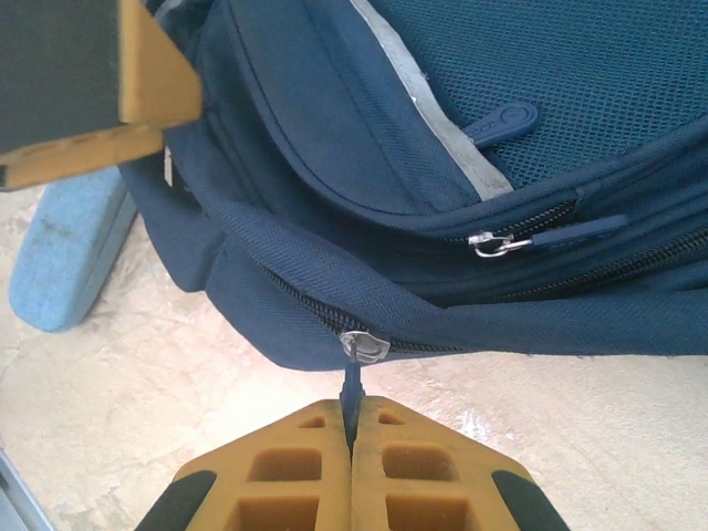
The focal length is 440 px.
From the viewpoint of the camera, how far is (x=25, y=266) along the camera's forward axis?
30.5 centimetres

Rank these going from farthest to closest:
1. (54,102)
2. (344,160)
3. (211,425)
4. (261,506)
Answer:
(211,425), (344,160), (54,102), (261,506)

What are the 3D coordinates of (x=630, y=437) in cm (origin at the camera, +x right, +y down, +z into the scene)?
(12.2, 7.7, 19.0)

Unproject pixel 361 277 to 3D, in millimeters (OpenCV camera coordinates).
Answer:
(3, 4, 112)

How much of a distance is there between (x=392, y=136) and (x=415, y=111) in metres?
0.011

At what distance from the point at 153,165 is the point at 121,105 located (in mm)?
91

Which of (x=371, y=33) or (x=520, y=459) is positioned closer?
(x=371, y=33)

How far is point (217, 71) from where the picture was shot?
0.174 meters

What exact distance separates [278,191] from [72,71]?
0.227 feet

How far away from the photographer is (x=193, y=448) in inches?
10.64

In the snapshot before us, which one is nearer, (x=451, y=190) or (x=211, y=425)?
(x=451, y=190)

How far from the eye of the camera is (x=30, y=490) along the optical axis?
1.033 feet

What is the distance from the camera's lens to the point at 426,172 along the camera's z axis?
13.5cm

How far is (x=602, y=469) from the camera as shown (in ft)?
0.627

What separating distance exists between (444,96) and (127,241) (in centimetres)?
26.7

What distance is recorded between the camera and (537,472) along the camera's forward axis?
20.0 centimetres

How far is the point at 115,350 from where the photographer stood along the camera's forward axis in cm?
30.8
